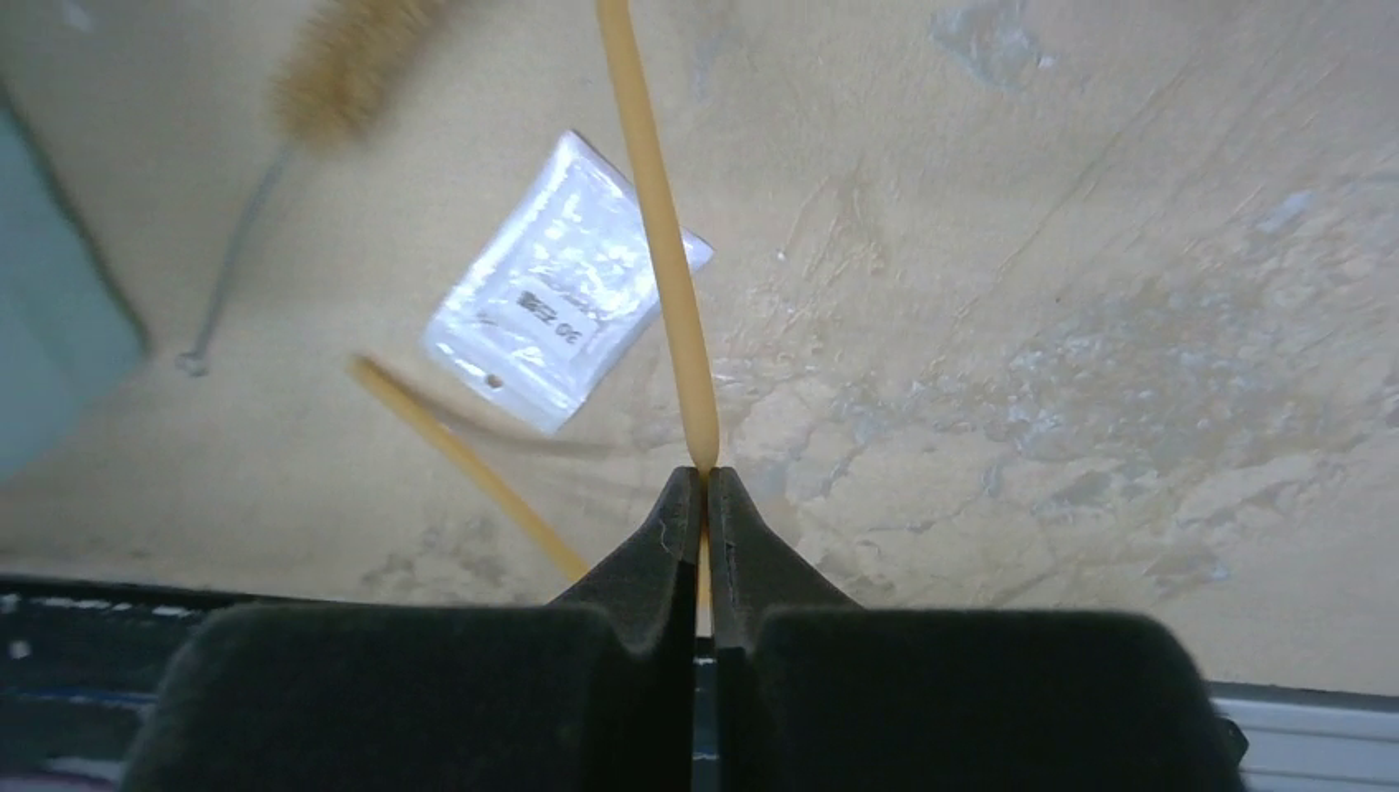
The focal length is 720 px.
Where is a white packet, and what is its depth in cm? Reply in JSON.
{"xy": [560, 307], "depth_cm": 24.7}
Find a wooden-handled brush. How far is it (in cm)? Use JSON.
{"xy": [339, 71], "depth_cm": 21.1}
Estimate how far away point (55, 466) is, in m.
0.292
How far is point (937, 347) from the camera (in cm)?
25.1
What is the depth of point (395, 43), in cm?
21.1
